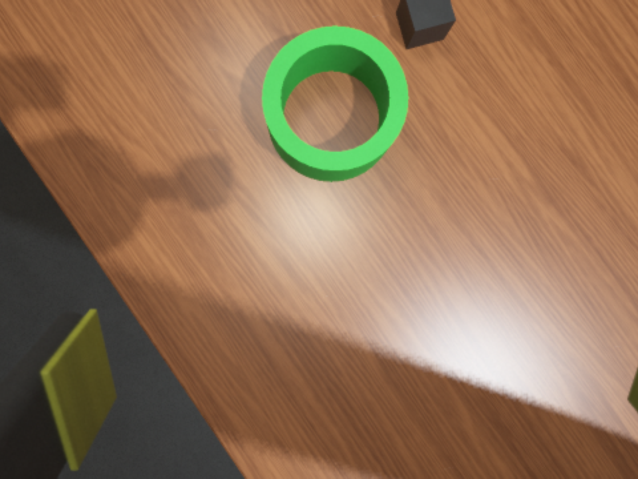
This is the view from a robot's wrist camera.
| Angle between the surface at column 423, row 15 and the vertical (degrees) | 90° |
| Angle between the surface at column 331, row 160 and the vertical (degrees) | 90° |
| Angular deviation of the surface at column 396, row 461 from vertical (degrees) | 90° |
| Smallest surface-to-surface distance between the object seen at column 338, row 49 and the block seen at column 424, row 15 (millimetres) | 31 mm |
